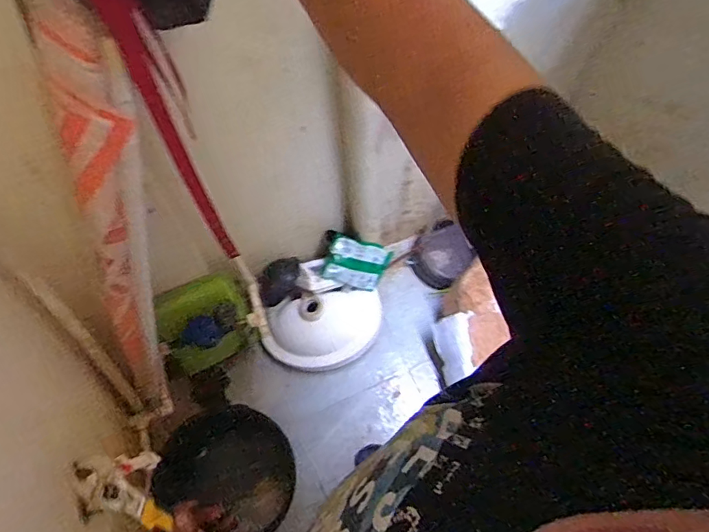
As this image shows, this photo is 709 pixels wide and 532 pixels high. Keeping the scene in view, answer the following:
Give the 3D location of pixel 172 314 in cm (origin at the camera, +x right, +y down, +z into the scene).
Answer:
(-53.0, 14.2, 145.0)

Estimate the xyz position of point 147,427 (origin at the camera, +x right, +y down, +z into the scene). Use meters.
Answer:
(-0.548, 0.428, 1.322)

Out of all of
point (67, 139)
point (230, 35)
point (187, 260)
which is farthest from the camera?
point (187, 260)

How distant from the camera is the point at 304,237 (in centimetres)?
165.3

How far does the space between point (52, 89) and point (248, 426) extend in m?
0.922

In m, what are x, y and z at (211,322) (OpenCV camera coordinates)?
(-0.428, 0.170, 1.484)

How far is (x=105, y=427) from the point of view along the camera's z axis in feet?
4.105

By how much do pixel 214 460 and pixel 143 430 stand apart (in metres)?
0.207

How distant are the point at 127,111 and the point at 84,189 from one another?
170mm

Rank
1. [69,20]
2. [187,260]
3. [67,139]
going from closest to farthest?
[69,20] → [67,139] → [187,260]

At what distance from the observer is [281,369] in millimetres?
1634

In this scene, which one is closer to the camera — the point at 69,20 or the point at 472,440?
the point at 472,440

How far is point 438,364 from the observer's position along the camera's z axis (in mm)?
1636

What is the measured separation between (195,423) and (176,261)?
17.36 inches

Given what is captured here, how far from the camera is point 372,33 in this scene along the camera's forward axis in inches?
14.96

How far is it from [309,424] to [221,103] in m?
1.006

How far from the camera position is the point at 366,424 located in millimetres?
1591

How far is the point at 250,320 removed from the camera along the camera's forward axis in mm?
1489

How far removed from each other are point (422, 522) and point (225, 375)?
4.567 feet

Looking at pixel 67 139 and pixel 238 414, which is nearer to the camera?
pixel 67 139

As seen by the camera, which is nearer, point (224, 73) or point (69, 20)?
point (69, 20)

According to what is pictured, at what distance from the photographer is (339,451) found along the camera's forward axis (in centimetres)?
157.1

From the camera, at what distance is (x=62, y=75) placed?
684 mm
